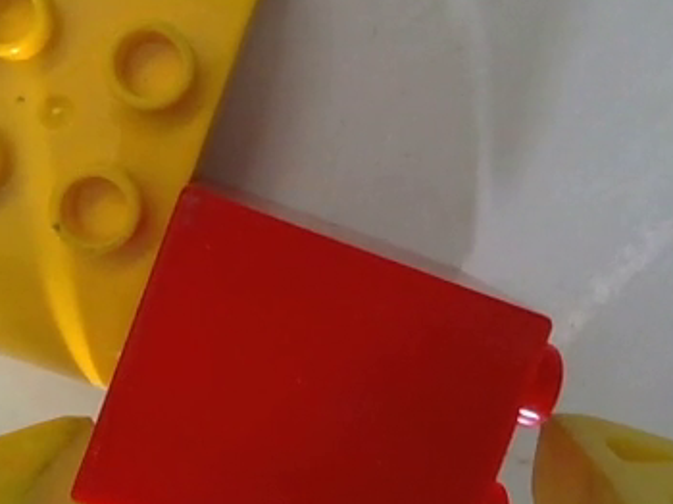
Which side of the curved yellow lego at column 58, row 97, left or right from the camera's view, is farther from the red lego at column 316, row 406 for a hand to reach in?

Left

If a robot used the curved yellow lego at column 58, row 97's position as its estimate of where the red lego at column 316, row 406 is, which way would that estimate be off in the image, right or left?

Left

